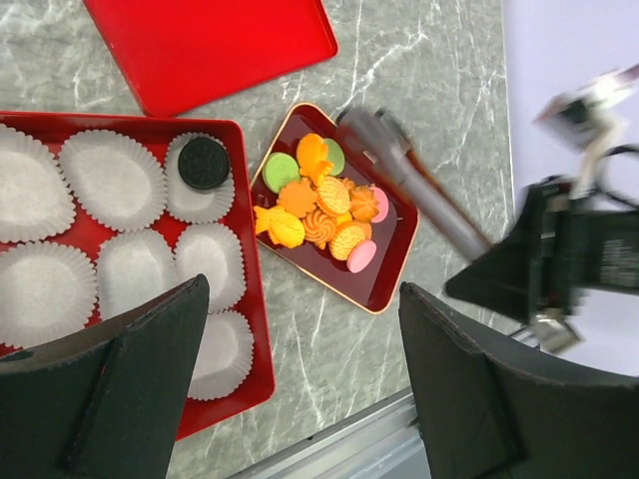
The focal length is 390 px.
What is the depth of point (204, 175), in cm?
34.8
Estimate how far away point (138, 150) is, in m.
0.317
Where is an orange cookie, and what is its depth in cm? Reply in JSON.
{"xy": [298, 199], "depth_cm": 41.0}
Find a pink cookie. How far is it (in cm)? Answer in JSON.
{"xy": [362, 254], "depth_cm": 46.9}
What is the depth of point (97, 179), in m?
0.302
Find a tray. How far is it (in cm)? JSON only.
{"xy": [52, 129], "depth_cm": 27.6}
